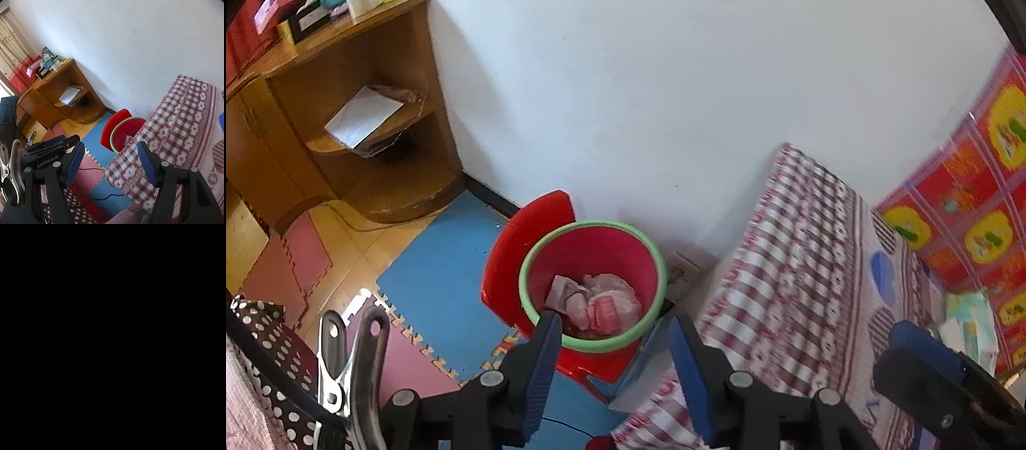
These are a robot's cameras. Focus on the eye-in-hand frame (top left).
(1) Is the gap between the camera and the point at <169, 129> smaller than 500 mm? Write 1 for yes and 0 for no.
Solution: 1
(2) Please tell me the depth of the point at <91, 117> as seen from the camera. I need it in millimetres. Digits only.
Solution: 1314
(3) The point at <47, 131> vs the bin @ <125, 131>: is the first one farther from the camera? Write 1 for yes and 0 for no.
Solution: 1
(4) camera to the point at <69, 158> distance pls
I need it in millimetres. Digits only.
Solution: 83
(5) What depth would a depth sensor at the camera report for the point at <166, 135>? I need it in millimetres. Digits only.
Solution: 218
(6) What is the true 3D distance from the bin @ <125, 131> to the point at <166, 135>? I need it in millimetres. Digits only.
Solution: 461
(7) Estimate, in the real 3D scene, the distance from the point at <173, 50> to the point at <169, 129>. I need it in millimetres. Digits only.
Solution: 254
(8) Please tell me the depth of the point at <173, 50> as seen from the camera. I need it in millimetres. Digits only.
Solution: 259
